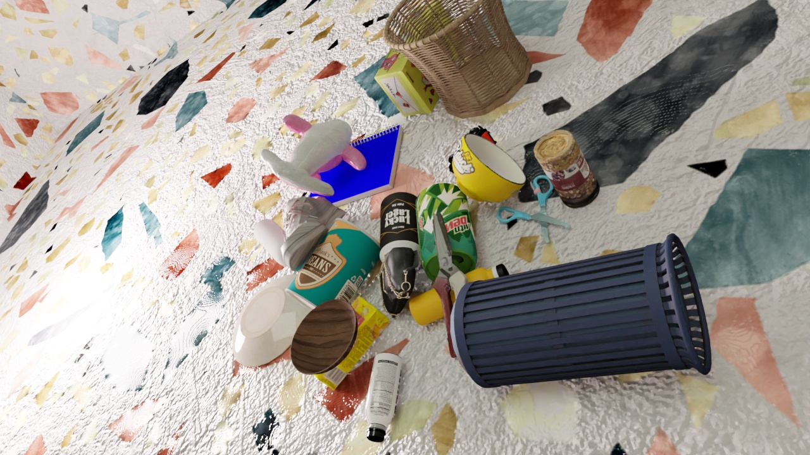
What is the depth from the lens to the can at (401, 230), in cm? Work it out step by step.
Opposite edges: (413, 194), (381, 260)
Actual span across the line of sight ~ 11.8 cm
Span in pixels = sqrt((413 - 381)**2 + (260 - 194)**2) = 73 px
Focal length ~ 580 px
Depth = focal length * actual span / span in pixels = 580 * 11.8 / 73 = 93.8 cm
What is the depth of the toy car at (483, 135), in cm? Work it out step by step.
Opposite edges: (448, 168), (493, 138)
Actual span across the line of sight ~ 9.0 cm
Span in pixels = sqrt((493 - 448)**2 + (168 - 138)**2) = 54 px
Depth = focal length * actual span / span in pixels = 580 * 9.0 / 54 = 96.7 cm
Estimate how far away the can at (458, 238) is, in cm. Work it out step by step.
Opposite edges: (448, 183), (463, 273)
Actual span across the line of sight ~ 13.7 cm
Span in pixels = sqrt((463 - 448)**2 + (273 - 183)**2) = 91 px
Depth = focal length * actual span / span in pixels = 580 * 13.7 / 91 = 87.3 cm
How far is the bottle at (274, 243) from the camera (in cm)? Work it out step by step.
Opposite edges: (256, 223), (290, 267)
Actual span across the line of sight ~ 10.9 cm
Span in pixels = sqrt((290 - 256)**2 + (267 - 223)**2) = 56 px
Depth = focal length * actual span / span in pixels = 580 * 10.9 / 56 = 112.9 cm
